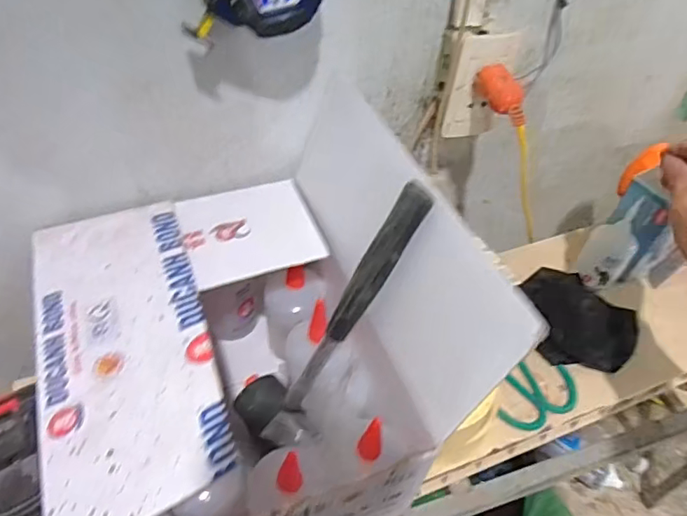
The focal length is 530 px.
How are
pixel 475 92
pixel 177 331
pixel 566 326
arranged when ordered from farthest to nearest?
pixel 475 92, pixel 566 326, pixel 177 331

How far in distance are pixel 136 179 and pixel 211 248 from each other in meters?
0.09

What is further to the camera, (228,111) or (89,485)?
(228,111)

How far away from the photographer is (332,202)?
44.6 centimetres

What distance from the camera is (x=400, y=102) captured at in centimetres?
62.7

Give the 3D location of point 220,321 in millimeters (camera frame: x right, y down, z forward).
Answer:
(-116, 60, 504)

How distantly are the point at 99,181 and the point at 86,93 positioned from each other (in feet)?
0.24

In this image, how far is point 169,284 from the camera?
15.13 inches

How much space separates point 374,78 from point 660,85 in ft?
1.47

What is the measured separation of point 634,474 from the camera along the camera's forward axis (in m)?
1.00

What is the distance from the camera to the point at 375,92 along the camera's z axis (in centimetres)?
60.6

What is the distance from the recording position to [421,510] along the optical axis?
0.50 m

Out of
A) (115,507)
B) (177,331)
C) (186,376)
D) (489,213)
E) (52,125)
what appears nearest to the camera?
(115,507)

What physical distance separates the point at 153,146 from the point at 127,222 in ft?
0.22

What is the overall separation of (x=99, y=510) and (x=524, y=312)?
248 mm

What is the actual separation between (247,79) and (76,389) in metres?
0.26

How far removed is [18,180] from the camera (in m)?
0.42

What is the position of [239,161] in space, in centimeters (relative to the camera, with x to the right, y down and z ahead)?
(-9.2, -8.5, 47.3)

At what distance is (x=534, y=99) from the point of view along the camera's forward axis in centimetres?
69.6

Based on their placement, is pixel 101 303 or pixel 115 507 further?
pixel 101 303

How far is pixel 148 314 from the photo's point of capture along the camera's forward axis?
37.1 centimetres

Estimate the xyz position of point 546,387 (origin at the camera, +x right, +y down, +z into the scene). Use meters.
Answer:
(0.203, 0.129, 0.534)
